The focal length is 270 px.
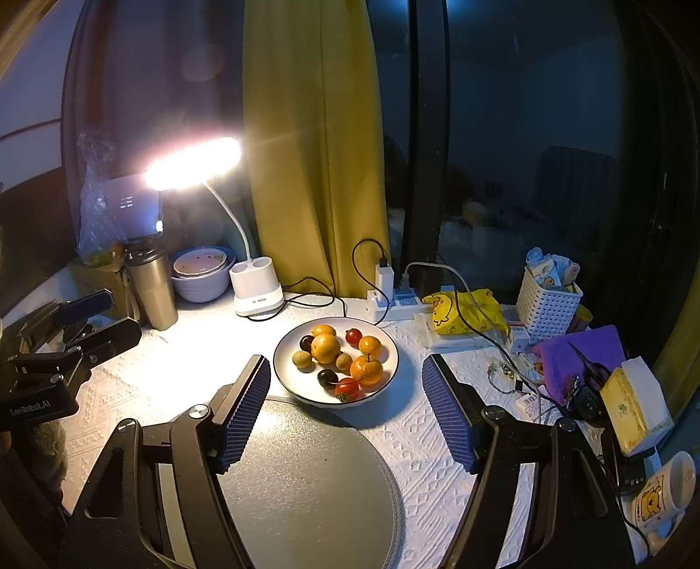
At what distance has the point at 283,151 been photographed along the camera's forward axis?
0.39 meters

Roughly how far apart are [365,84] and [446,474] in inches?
20.11

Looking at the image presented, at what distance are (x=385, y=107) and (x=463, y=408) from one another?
19.92 inches

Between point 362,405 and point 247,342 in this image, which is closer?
point 362,405

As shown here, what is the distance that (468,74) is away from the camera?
1.176ft

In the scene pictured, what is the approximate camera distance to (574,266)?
33.6cm

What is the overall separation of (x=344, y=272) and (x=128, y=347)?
438 millimetres

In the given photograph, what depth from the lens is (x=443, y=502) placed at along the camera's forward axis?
200 mm

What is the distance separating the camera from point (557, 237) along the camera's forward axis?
21.02 inches

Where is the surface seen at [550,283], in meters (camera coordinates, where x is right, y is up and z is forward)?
(0.343, 0.005, 0.361)

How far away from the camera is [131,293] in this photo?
0.38 metres

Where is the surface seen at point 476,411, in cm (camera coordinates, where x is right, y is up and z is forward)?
(4.2, -4.1, 7.4)

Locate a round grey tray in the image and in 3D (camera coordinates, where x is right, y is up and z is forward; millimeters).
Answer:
(315, 489), at (-33, -212, 221)

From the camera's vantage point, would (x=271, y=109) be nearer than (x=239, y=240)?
Yes

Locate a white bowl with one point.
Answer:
[389, 349]

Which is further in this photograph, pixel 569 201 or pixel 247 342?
pixel 569 201

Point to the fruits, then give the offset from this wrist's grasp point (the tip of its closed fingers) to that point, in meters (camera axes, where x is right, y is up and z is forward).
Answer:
(339, 359), offset (-0.012, -0.066, 0.238)

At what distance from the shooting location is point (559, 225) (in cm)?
51.8

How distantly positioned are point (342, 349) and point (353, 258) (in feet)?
0.58

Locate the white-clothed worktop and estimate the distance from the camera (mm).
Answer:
(175, 373), 349 mm

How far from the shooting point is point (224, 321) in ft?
1.57
